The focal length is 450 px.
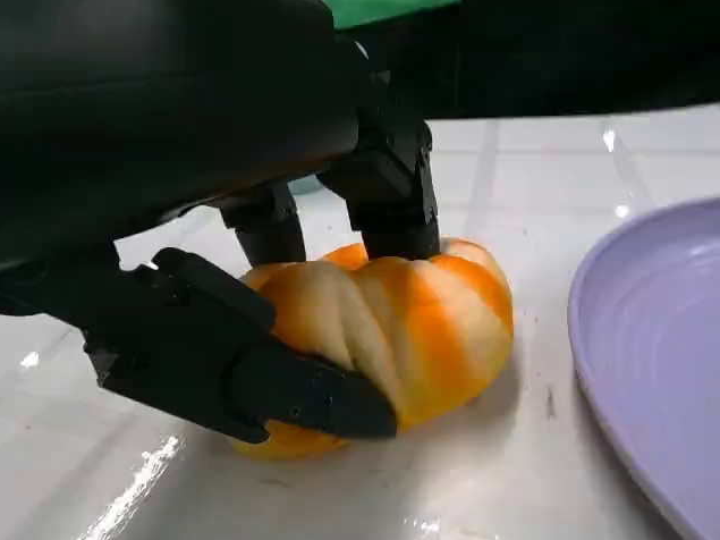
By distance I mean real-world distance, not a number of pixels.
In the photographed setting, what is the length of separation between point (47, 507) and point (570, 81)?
611 millimetres

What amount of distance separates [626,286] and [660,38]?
468 millimetres

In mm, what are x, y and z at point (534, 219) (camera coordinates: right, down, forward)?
(100, -29, 255)

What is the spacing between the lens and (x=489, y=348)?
12.7 centimetres

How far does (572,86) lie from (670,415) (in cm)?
50.6

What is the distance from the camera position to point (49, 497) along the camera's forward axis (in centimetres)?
14.4

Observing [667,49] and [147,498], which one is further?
[667,49]

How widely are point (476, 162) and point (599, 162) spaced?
8.4 cm

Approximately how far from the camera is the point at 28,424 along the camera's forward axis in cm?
17.1

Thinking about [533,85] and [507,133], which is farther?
[533,85]

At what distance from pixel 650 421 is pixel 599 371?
20mm

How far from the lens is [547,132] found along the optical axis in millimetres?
371

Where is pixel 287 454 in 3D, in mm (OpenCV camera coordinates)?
(-22, 56, 135)

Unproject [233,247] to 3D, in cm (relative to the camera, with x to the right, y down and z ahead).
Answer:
(-7.7, -1.3, 27.1)

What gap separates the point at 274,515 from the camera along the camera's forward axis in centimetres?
13.0

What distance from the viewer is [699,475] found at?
0.118m

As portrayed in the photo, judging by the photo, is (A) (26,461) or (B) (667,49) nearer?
(A) (26,461)

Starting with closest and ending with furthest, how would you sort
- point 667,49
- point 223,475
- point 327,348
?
point 327,348, point 223,475, point 667,49

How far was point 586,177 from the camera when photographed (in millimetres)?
293

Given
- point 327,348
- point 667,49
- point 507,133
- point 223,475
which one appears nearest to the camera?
point 327,348

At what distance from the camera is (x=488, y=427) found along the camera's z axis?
146 mm

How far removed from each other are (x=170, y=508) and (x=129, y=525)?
0.012 metres

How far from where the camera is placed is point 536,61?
543mm
